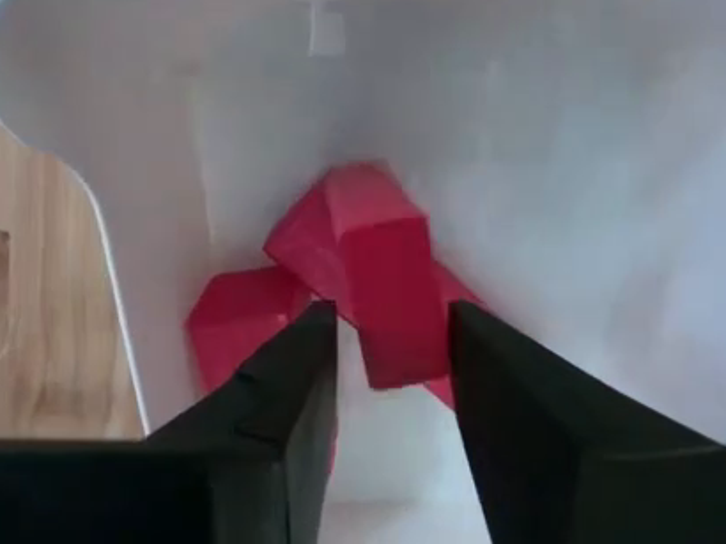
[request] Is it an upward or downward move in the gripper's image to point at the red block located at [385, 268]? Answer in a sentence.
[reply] That's a move up.
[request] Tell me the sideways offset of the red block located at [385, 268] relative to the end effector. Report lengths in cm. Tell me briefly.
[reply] Close to 0.4 centimetres left.
